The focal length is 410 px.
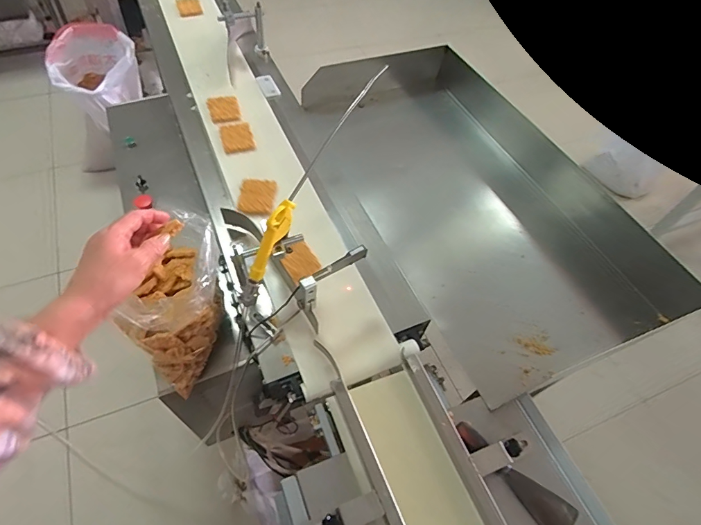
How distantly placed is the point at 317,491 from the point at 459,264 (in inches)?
18.31

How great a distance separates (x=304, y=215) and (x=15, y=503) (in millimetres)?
1200

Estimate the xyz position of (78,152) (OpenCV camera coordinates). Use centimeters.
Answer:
(-126.8, -51.2, 184.8)

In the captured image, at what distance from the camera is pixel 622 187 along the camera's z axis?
2.171 meters

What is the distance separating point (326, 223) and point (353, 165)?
8.22 inches

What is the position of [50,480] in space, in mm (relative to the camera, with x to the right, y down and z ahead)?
(-886, 645, 1167)

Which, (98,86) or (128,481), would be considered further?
(98,86)

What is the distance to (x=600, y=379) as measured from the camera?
1577 millimetres

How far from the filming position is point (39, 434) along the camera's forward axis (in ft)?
3.914

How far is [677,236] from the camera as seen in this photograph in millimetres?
2242

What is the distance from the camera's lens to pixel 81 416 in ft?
4.088

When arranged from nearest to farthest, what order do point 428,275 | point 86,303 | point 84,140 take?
1. point 86,303
2. point 428,275
3. point 84,140

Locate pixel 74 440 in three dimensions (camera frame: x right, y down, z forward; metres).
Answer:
(-0.849, 0.547, 1.218)

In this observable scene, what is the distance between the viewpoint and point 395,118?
113.4cm

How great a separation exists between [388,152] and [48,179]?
1.701 m

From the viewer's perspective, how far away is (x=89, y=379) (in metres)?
1.276

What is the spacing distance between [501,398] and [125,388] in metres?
1.190

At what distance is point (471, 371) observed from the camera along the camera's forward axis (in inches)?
26.31

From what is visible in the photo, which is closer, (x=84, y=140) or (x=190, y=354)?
(x=190, y=354)

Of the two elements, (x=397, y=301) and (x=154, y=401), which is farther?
(x=154, y=401)

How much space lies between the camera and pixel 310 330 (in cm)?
66.4

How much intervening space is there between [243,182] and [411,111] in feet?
1.810

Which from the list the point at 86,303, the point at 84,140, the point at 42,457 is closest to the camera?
the point at 86,303
